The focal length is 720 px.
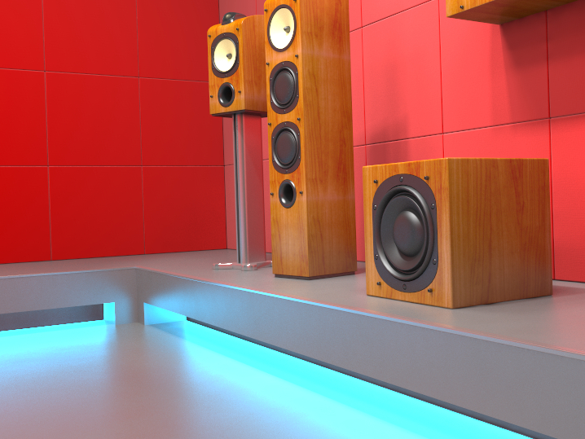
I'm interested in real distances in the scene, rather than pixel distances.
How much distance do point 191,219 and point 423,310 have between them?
2.74 m

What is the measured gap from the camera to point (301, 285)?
231cm

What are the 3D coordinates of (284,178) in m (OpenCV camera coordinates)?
(-0.03, -0.14, 2.53)

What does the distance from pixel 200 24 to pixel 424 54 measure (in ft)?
6.50

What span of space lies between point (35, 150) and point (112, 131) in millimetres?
413

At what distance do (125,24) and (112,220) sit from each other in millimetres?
1097

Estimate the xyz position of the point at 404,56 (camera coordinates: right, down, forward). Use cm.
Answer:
(44, -64, 279)

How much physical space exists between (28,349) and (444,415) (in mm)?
1710

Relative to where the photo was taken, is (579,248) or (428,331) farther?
(579,248)

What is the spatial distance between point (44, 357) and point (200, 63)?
7.29ft

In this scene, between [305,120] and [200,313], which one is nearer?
[305,120]

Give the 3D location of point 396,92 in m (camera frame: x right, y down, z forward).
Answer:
(0.41, -0.51, 2.85)

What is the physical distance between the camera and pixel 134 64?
13.5ft

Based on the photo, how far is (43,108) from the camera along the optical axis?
388 centimetres

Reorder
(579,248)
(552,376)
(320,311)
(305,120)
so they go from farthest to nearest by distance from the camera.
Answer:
(305,120) → (579,248) → (320,311) → (552,376)

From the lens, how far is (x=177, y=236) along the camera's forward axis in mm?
4232

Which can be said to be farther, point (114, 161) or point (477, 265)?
point (114, 161)

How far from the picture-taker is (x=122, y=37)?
4072 millimetres

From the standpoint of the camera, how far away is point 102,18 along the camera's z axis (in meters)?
4.02

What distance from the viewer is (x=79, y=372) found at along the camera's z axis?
2.34 metres

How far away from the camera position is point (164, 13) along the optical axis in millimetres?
4188

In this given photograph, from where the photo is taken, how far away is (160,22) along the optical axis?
4.18 meters

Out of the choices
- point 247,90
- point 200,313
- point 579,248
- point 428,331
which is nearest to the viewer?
point 428,331
